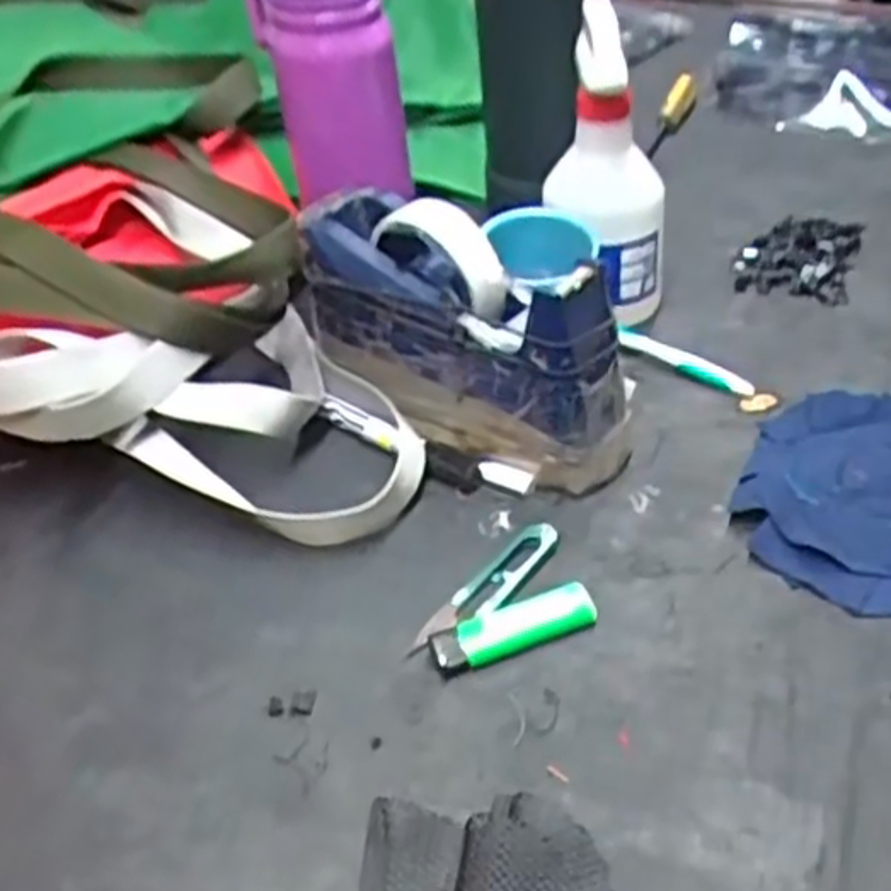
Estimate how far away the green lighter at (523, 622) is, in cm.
50.1
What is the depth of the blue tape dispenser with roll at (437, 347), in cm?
59.3
